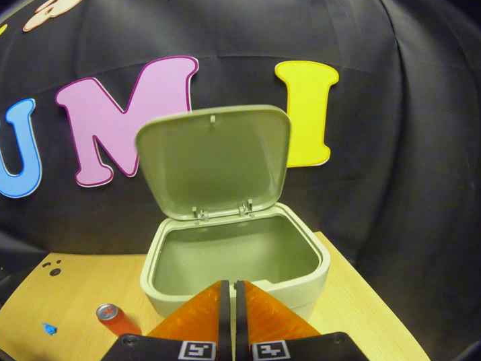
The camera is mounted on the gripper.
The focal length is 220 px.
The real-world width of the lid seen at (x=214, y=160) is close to 202 mm.
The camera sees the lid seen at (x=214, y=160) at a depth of 283 mm.
